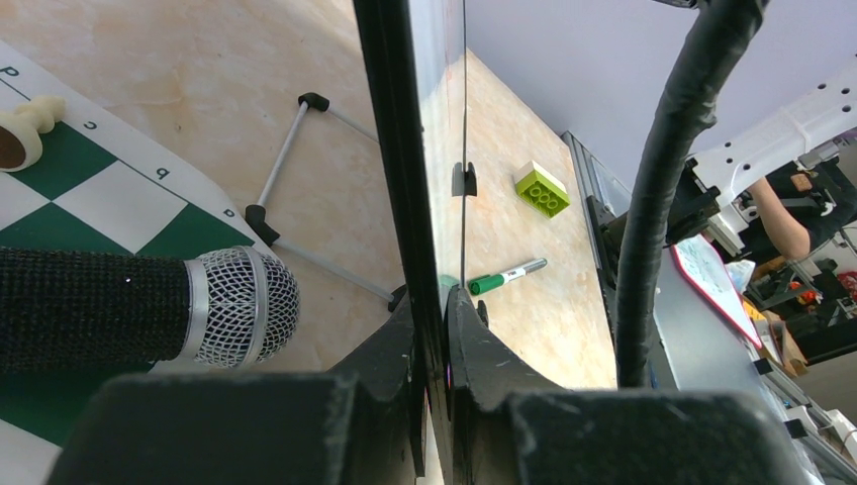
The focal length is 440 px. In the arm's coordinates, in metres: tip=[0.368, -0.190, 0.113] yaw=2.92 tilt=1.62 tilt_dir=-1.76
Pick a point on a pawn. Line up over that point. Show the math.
Pawn: pixel (33, 118)
Going straight down, the gripper lands at: (305, 400)
Offset right in the image: about -0.150 m
Offset up in the image: about 0.074 m
Image right, in the arm's axes = (cos(yaw), sin(yaw)) = (cos(2.92), sin(2.92)) = (-0.976, 0.220)
Image up, in the arm's axes = (-sin(yaw), cos(yaw)) = (-0.220, -0.976)
Move = offset right * image right + offset up * image up = -0.150 * (-0.976, 0.220) + 0.074 * (-0.220, -0.976) = (0.130, -0.105) m
Target = tip + move = (0.368, -0.190) + (0.130, -0.105) = (0.498, -0.295) m
Length of the move = sqrt(0.130^2 + (-0.105)^2) = 0.167 m
Lined up before moving (within 0.02 m)? 0.167 >= 0.02, so no
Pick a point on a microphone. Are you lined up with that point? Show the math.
Microphone: pixel (96, 308)
Going straight down, the gripper lands at: (305, 400)
Offset right in the image: about -0.091 m
Offset up in the image: about -0.007 m (measured in the arm's xy plane; from this camera angle, the point appears above the landing spot)
Image right, in the arm's axes = (cos(yaw), sin(yaw)) = (cos(2.92), sin(2.92)) = (-0.976, 0.220)
Image up, in the arm's axes = (-sin(yaw), cos(yaw)) = (-0.220, -0.976)
Move = offset right * image right + offset up * image up = -0.091 * (-0.976, 0.220) + (-0.007) * (-0.220, -0.976) = (0.090, -0.013) m
Target = tip + move = (0.368, -0.190) + (0.090, -0.013) = (0.458, -0.203) m
Length of the move = sqrt(0.090^2 + (-0.013)^2) = 0.091 m
Lined up (within 0.02 m)? 0.091 >= 0.02, so no
